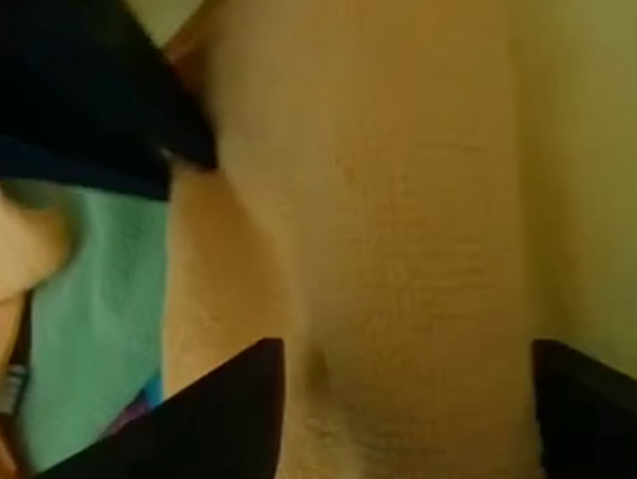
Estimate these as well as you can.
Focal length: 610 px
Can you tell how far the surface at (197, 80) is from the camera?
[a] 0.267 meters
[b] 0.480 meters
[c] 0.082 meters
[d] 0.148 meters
[d] 0.148 meters
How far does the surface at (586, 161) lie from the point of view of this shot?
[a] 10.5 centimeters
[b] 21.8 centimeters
[a] 10.5 centimeters
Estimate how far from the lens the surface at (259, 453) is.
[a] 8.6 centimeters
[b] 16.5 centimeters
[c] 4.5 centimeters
[a] 8.6 centimeters
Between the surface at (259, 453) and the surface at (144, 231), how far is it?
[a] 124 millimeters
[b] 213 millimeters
[a] 124 millimeters
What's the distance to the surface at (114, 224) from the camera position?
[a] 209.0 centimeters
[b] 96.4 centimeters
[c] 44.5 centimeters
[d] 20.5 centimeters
[d] 20.5 centimeters
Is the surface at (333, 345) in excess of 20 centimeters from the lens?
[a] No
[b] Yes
[a] No
